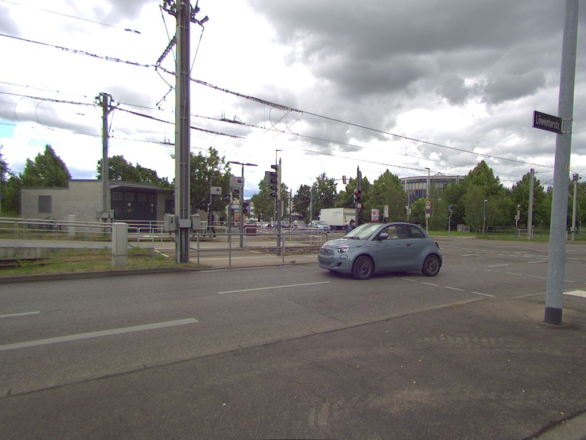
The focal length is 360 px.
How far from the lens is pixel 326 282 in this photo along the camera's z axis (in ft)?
27.8

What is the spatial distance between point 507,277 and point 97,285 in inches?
401

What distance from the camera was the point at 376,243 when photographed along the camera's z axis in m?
9.69

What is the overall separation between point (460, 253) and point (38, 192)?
3047 cm

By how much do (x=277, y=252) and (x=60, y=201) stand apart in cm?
2159

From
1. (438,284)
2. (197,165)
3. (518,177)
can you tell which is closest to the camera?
(438,284)

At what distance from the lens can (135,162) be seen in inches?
2332

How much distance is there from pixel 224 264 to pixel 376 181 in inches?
2668

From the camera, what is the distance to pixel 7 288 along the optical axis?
7273 millimetres

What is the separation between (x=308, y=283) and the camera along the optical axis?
27.3 feet

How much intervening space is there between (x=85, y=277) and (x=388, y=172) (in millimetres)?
59204

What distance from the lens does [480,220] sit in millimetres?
55563

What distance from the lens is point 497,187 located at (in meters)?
64.0

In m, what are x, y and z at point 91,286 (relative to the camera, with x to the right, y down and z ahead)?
(-4.22, 1.33, 7.59)

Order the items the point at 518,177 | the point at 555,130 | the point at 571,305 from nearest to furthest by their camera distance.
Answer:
the point at 555,130
the point at 571,305
the point at 518,177

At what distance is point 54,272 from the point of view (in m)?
8.62

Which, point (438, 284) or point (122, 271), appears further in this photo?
point (122, 271)

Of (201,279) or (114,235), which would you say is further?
(114,235)

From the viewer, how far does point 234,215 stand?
45.6 metres

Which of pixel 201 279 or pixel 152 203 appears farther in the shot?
pixel 152 203

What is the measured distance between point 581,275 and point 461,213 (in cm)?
5902

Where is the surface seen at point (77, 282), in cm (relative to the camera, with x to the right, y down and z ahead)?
(-476, 132, 803)

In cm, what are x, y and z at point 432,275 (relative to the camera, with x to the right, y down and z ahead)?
(379, 146, 975)
